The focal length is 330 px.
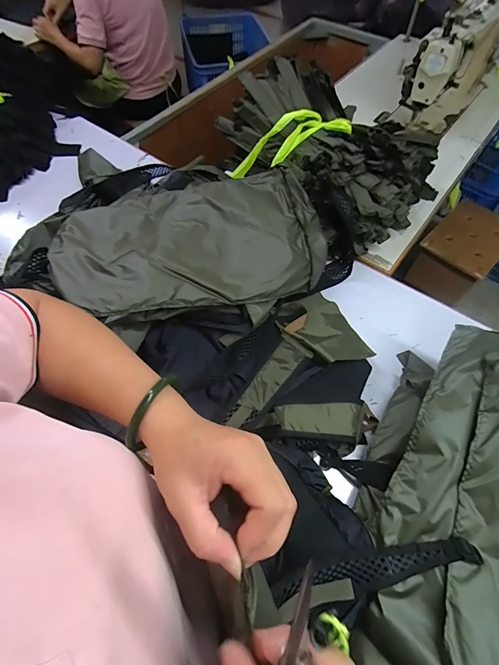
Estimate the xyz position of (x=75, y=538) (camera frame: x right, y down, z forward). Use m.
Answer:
(-0.105, 0.124, 0.201)

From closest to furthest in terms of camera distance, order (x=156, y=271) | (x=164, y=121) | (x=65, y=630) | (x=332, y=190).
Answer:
(x=65, y=630) < (x=156, y=271) < (x=332, y=190) < (x=164, y=121)

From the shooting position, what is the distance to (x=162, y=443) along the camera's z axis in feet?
0.78

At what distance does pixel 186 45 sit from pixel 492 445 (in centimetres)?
232.5

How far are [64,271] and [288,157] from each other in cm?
54.5

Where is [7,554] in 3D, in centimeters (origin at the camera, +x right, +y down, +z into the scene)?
(-12.6, 11.6, 17.4)

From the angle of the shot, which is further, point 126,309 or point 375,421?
point 375,421

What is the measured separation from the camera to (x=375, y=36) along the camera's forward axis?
1409mm

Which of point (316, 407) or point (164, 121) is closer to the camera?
point (316, 407)

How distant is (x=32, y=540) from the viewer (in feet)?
0.61

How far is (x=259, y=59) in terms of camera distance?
52.51 inches

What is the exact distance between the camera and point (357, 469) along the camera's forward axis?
21.16 inches

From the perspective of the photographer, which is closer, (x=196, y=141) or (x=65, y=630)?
(x=65, y=630)

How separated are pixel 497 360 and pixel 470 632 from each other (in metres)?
0.33

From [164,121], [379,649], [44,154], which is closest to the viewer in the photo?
[379,649]

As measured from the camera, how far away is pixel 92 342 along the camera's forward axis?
1.003 feet

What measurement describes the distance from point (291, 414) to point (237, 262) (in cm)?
28.2

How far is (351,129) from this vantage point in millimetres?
723

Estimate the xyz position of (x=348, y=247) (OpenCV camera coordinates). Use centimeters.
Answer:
(21.8, -18.5, 73.4)

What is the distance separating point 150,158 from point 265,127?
0.34 metres

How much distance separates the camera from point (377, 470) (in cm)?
53.0

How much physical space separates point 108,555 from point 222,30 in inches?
96.38

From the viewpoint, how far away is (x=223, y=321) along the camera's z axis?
1.998 ft
